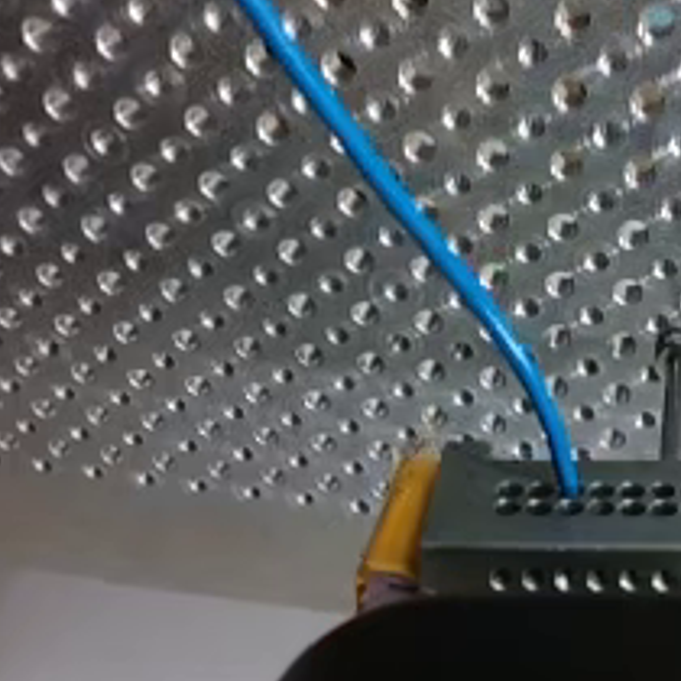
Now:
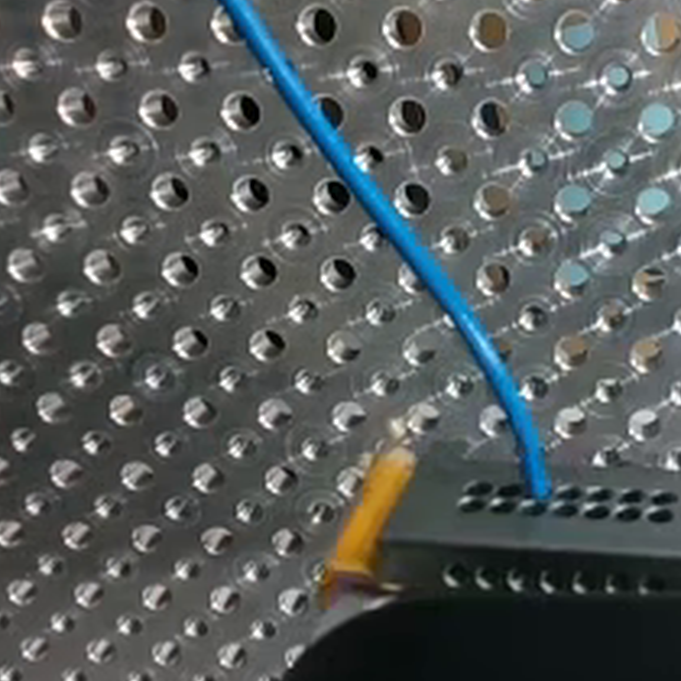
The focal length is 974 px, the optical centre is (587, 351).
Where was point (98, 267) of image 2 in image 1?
[196, 116]
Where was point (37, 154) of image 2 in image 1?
[134, 9]
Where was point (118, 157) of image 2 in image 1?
[211, 17]
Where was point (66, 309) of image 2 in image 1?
[168, 151]
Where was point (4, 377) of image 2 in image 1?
[115, 205]
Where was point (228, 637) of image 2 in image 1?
[318, 429]
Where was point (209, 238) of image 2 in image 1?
[298, 100]
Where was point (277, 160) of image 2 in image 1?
[363, 33]
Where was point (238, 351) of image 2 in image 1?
[326, 203]
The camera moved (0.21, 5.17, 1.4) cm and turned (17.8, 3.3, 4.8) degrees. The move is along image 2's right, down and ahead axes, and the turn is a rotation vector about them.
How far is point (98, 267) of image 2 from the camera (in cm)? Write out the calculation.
In image 1: (196, 116)
Lens distortion: small
Without the rotation = (196, 116) rotated by (-17.8, -3.3, -4.8) degrees = (132, 457)
Disparity in y = 457 - 267 = 190 px
Pixels from centre = 457 - 351 = 106 px
Depth = (focal length * move down - pixels from centre * move ahead) / disparity = (974 * 5.17 - 106 * 1.4) / 190 = (5035.58 - 148.4) / 190 = 4887.18 / 190 = 25.7 cm
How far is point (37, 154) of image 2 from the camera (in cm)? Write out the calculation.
In image 1: (134, 9)
Lens distortion: small
Without the rotation = (134, 9) rotated by (-17.8, -3.3, -4.8) degrees = (75, 359)
Disparity in y = 359 - 154 = 205 px
Pixels from centre = 359 - 351 = 8 px
Depth = (focal length * move down - pixels from centre * move ahead) / disparity = (974 * 5.17 - 8 * 1.4) / 205 = (5035.58 - 11.2) / 205 = 5024.38 / 205 = 24.5 cm
